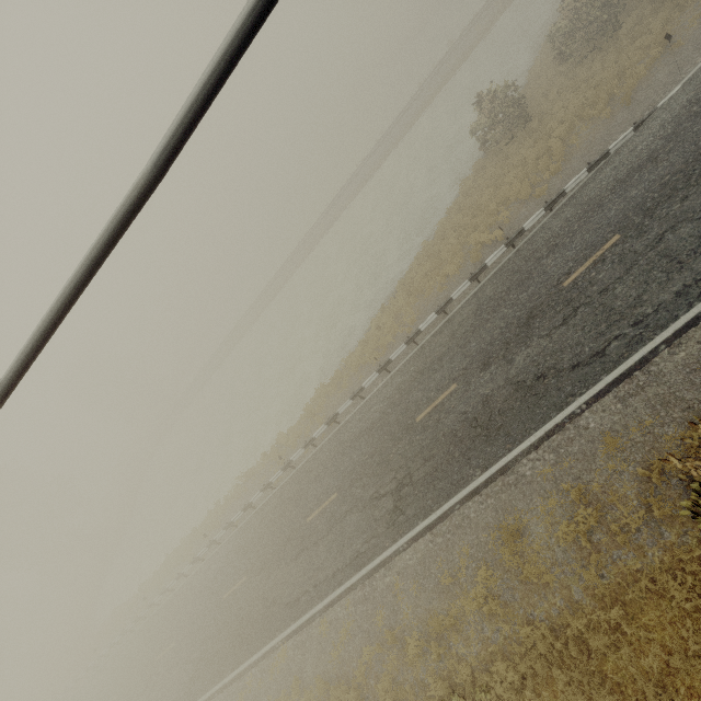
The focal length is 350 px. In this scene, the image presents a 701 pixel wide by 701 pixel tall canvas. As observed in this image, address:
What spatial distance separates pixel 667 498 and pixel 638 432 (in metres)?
1.63

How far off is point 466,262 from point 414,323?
4.01m

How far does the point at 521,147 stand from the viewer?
19.2 m

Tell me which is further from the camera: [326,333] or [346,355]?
[326,333]

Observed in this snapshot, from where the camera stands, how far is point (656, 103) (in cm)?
1361

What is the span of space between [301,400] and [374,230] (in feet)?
53.9

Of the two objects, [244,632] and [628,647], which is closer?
[628,647]

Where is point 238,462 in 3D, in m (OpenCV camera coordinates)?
(-9.16, 9.16, 28.59)

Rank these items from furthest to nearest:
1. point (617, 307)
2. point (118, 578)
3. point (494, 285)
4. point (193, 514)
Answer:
point (118, 578) > point (193, 514) > point (494, 285) > point (617, 307)

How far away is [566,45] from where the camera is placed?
710 inches

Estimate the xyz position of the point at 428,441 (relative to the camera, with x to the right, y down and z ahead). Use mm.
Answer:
(3016, 3523, 13500)

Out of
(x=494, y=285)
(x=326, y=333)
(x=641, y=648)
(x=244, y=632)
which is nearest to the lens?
(x=641, y=648)

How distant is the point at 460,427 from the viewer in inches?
501

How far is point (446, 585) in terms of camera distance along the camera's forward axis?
1059cm

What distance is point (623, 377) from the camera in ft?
31.7

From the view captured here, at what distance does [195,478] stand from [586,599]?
113 feet

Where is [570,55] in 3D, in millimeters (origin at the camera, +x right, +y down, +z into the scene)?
(12130, -16304, 19359)

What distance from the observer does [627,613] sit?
7586 mm

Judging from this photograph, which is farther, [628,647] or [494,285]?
[494,285]
